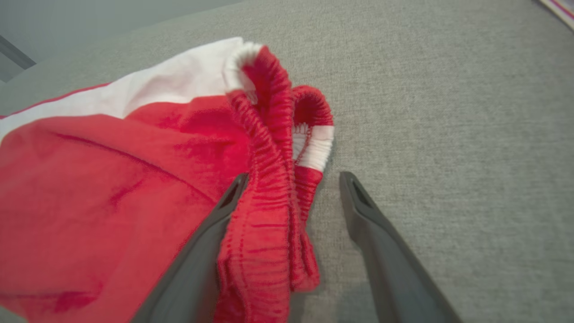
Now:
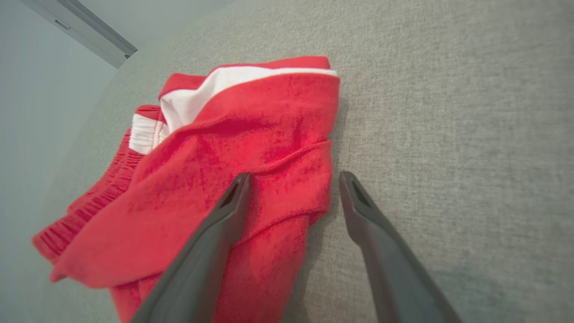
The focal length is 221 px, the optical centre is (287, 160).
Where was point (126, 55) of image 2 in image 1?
[23, 69]
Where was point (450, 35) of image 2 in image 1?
[283, 64]
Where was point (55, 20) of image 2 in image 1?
out of view
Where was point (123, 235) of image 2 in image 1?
out of view
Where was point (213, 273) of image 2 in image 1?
on the gripper
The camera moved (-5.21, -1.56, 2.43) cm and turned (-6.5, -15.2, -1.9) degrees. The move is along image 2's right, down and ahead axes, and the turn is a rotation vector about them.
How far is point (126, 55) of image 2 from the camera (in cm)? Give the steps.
Match in image 1: (23, 69)
Lens distortion: too large to triangulate
Depth ≈ 82.4 cm
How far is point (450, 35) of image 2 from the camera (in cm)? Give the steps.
Match in image 1: (283, 64)
Lens distortion: small
Corrected for the turn = (283, 64) rotated by (6.5, 15.2, 1.9) degrees = (348, 29)
Disparity in x = 348 − 450 = -102 px
Pixels from centre = 348 − 287 = 61 px
Depth = (focal length × move right − pixels from centre × move ahead) ÷ disparity = (221 × (-5.21) − 61 × 2.43) ÷ (-102) = (-1151.41 − 148.23) ÷ (-102) = -1299.64 ÷ (-102) = 12.7 cm
